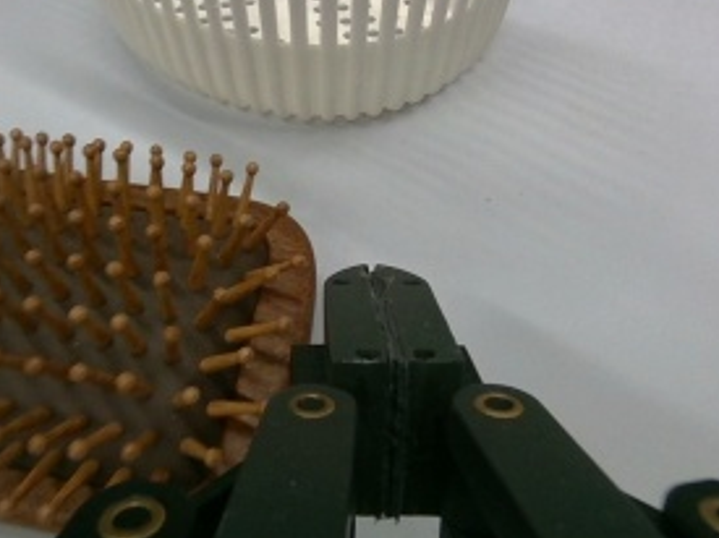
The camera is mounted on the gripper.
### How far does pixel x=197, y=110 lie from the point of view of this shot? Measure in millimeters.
about 180 millimeters

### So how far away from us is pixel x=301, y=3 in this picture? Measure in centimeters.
about 13.8 centimeters

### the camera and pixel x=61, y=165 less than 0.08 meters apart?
no

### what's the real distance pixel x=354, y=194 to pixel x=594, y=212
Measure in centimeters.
about 6.8 centimeters

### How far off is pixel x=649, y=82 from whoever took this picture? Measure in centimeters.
about 19.6 centimeters

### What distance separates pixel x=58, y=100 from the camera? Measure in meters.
about 0.180 meters

